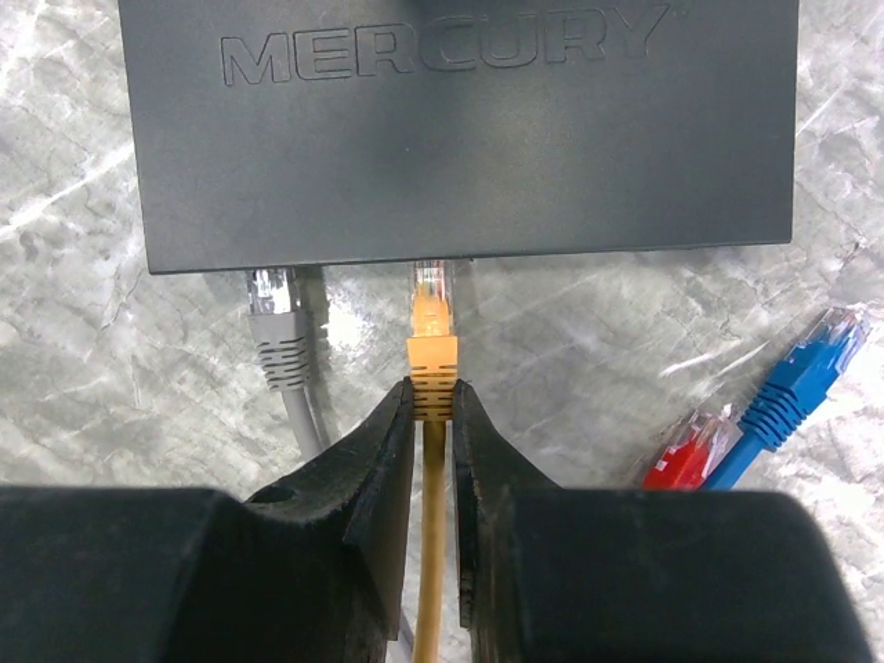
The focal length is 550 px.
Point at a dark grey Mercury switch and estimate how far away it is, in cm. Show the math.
Position in the image: (311, 130)
Edges: (136, 136), (793, 136)
Size in the image = 793 - 136 = 657 px
Physical size: about 16.0 cm
Depth = focal length * physical size / size in the image = 550 * 16.0 / 657 = 13.4 cm
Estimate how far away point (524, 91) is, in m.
0.13
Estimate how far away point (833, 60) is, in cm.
14.5
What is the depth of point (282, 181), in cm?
13.4
